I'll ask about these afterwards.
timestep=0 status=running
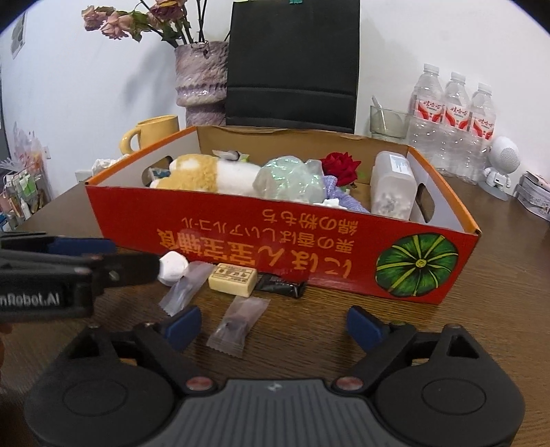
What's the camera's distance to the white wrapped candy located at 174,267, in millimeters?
In this image, the depth of the white wrapped candy located at 174,267 is roughly 186mm.

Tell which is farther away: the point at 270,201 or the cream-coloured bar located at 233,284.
Ranking the point at 270,201 and the cream-coloured bar located at 233,284 by depth, the farther comes out as the cream-coloured bar located at 233,284.

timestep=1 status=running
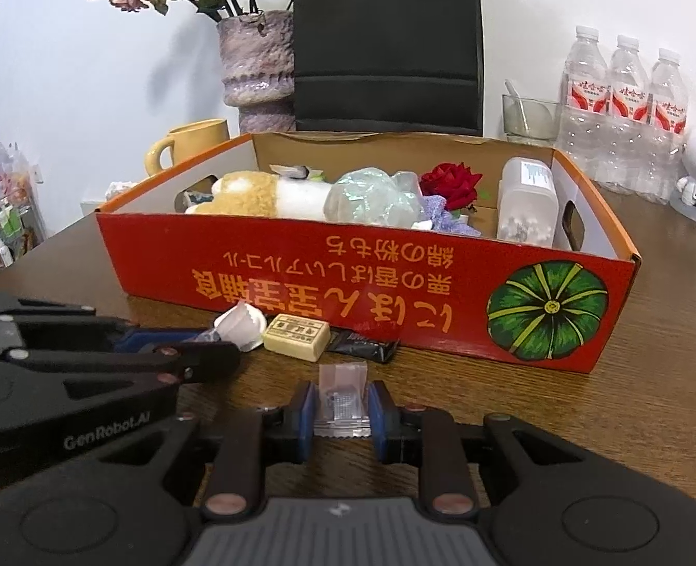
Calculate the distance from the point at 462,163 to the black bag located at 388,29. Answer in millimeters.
A straight line from the point at 462,163 to the black bag located at 388,29 would be 234mm long.

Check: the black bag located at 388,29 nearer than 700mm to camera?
Yes.

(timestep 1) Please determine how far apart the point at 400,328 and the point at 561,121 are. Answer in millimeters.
Measured in 3D, the distance from the point at 400,328 to the point at 561,121 is 422mm.

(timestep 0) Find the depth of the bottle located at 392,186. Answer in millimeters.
From the lens, the bottle located at 392,186 is about 227mm away.

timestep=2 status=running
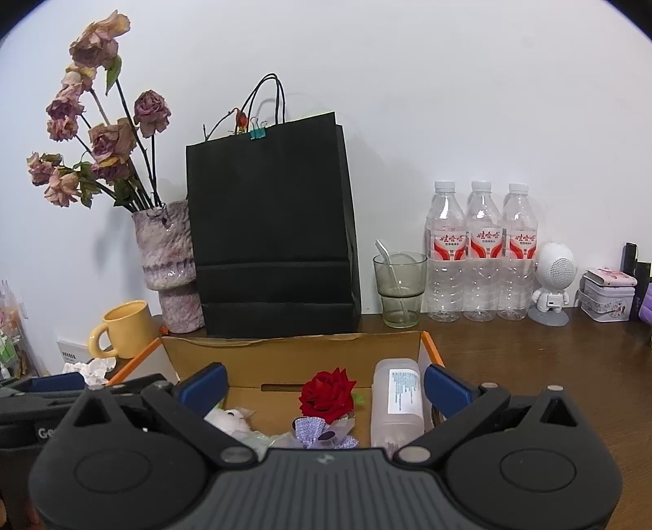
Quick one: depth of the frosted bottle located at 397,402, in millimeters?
The depth of the frosted bottle located at 397,402 is 219mm.

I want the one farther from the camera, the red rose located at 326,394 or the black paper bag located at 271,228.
Out of the red rose located at 326,394 and the black paper bag located at 271,228, the one further from the camera is the black paper bag.

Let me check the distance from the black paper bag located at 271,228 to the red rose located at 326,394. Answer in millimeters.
The estimated distance from the red rose located at 326,394 to the black paper bag located at 271,228 is 247mm.

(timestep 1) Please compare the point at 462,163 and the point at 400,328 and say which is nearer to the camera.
In the comparison between the point at 462,163 and the point at 400,328, the closer to the camera is the point at 400,328.

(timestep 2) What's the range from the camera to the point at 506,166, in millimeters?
The camera's distance to the point at 506,166 comes out to 408mm.

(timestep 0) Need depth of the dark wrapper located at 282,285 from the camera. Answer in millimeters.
The dark wrapper located at 282,285 has a depth from the camera of 184mm.

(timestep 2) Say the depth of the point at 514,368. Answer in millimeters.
Along the camera's viewing axis, the point at 514,368 is 329mm out.

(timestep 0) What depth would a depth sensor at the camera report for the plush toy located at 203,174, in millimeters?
Relative to the camera, the plush toy located at 203,174 sits at a depth of 242mm.

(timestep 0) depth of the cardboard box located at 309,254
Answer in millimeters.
The camera depth at the cardboard box located at 309,254 is 170mm.

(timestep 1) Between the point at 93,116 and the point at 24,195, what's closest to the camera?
Out of the point at 93,116 and the point at 24,195, closest to the camera is the point at 93,116.

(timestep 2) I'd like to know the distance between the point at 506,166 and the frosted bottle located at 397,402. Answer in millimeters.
distance from the point at 506,166 to the frosted bottle located at 397,402 is roughly 426mm

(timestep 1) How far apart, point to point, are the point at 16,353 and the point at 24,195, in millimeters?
The distance of the point at 16,353 from the point at 24,195 is about 1790mm.

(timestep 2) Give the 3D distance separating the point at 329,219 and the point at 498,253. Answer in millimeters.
distance from the point at 329,219 to the point at 498,253 is roughly 263mm

